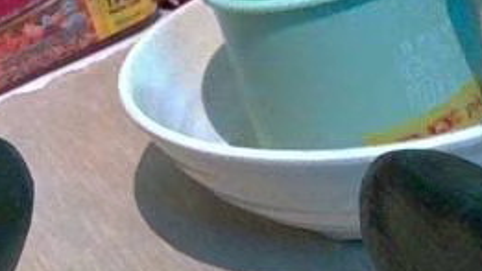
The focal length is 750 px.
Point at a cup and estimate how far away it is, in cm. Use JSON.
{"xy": [344, 10], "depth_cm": 20.3}
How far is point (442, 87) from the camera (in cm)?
22.0
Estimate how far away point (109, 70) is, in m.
0.428
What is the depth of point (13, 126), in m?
0.400
